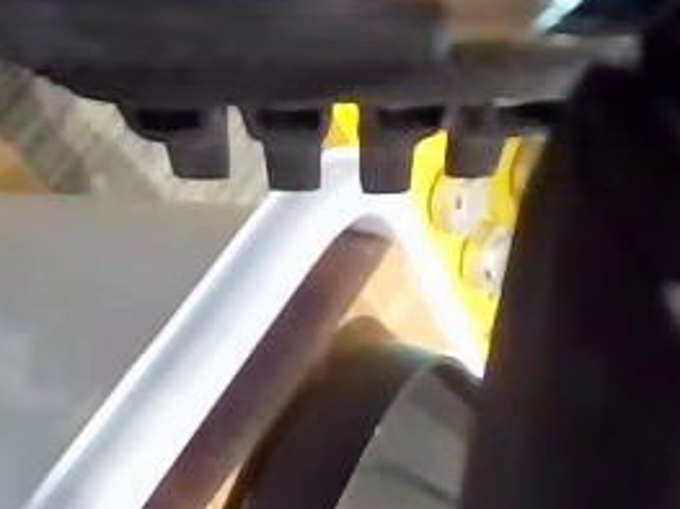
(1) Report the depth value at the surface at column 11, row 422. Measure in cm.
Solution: Roughly 28.4 centimetres.
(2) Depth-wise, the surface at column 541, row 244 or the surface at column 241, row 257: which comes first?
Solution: The surface at column 541, row 244.
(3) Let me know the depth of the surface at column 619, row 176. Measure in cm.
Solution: Roughly 4.9 centimetres.
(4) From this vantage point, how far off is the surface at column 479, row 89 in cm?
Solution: Roughly 6.9 centimetres.
